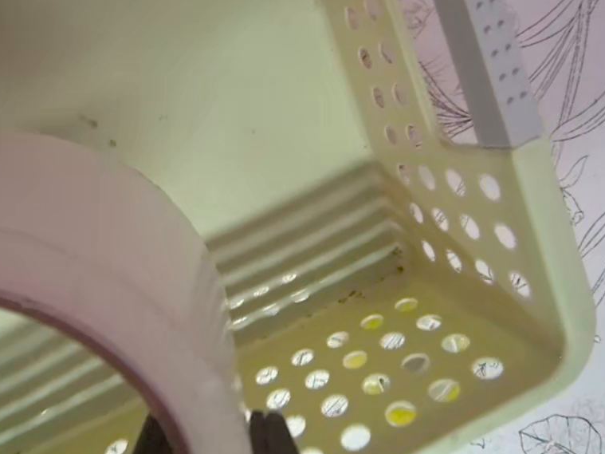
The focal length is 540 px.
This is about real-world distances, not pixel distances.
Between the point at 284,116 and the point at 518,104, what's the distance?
9.3 centimetres
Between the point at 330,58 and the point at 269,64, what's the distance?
2.6 centimetres
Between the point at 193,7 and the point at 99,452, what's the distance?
16.0 centimetres
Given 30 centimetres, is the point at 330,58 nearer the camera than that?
Yes
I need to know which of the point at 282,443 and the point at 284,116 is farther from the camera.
The point at 284,116
